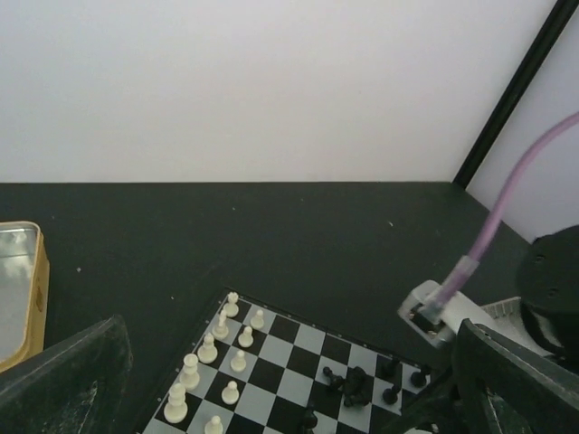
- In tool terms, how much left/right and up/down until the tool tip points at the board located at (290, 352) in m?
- Left: 0.004 m, down: 0.230 m.
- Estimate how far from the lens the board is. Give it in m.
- 0.391 m.
